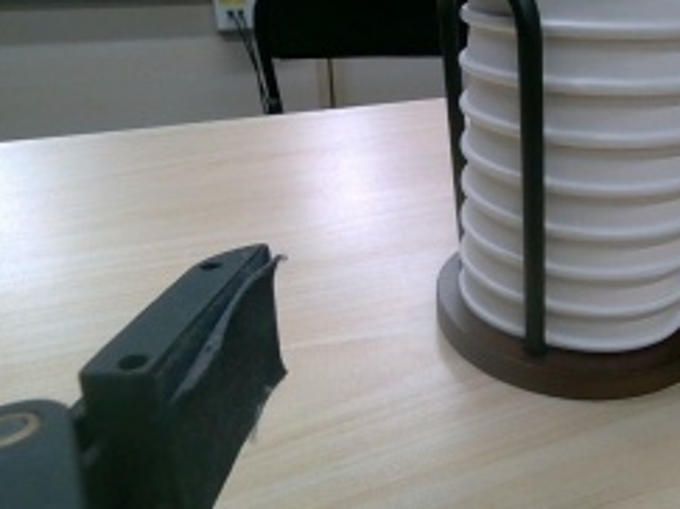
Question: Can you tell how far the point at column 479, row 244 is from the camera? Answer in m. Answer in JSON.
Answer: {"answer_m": 0.201}

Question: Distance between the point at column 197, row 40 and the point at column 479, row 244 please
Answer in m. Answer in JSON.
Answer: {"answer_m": 1.374}

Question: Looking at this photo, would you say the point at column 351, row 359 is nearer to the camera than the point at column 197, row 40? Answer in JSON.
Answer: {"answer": true}

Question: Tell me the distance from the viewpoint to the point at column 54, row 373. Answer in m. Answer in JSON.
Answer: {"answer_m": 0.231}

